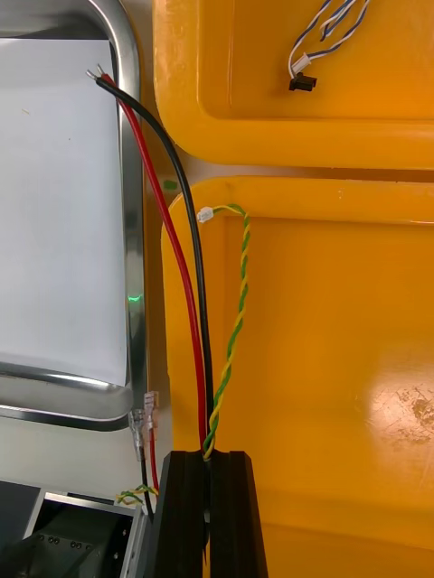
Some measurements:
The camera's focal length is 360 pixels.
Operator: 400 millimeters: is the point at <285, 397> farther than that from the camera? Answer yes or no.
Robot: no
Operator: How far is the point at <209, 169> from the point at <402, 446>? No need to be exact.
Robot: around 230 millimeters
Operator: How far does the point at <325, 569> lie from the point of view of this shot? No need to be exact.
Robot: around 274 millimeters
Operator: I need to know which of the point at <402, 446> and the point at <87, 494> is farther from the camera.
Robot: the point at <87, 494>
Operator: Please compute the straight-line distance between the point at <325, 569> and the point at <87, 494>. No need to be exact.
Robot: around 211 millimeters
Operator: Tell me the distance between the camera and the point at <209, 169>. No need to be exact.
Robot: around 199 millimeters
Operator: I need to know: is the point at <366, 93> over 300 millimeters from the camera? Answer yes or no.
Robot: no
